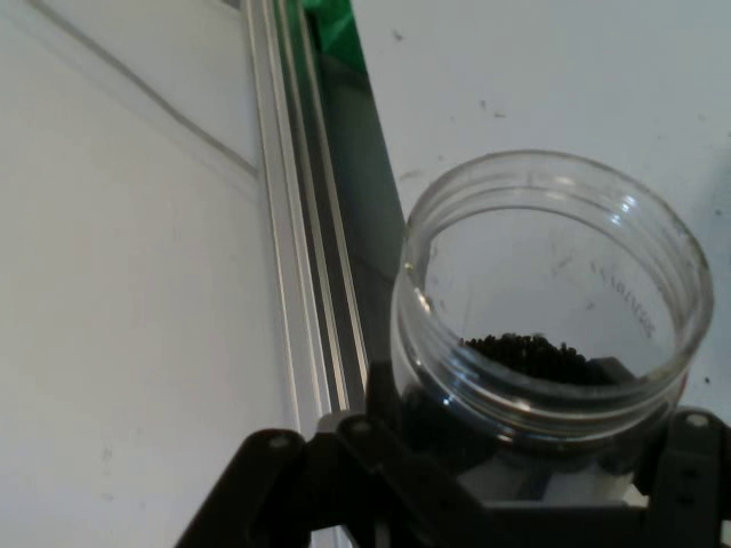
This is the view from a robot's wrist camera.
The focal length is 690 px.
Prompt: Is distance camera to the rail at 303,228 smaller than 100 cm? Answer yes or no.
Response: Yes.

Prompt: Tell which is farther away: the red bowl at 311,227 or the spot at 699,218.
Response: No red bowl in this image.

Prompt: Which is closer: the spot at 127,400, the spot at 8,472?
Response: The spot at 8,472.

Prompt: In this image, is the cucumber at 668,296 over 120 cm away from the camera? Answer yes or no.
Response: No cucumber in view.

